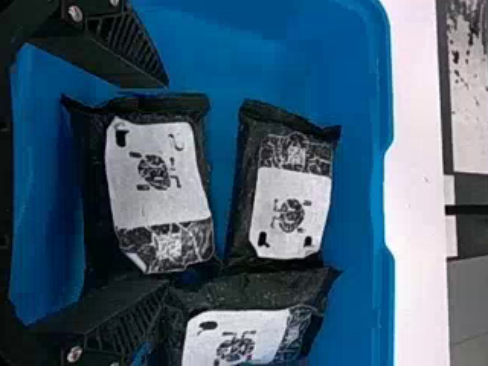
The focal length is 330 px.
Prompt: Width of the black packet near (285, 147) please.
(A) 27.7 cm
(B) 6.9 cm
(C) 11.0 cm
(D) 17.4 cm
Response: B

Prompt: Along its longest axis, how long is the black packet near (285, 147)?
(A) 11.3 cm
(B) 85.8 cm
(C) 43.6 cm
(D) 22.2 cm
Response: A

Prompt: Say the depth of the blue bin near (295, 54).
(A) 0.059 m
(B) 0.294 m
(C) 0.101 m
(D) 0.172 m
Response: B

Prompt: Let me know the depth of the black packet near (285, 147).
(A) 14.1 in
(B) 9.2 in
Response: B

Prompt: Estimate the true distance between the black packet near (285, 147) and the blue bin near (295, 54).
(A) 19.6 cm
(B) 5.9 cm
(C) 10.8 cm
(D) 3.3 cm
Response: C

